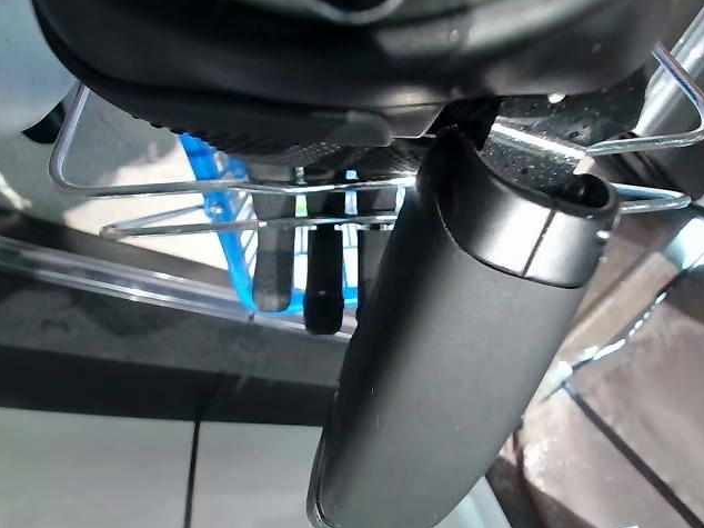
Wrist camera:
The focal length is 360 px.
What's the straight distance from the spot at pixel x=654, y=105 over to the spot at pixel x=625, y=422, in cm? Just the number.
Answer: 68.4
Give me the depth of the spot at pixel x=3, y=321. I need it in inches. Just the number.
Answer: 18.6
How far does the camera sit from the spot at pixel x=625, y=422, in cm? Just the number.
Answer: 79.4
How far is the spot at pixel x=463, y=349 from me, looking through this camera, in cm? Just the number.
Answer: 6.9
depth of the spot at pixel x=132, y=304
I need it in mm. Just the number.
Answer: 512
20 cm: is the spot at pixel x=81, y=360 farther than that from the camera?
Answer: yes
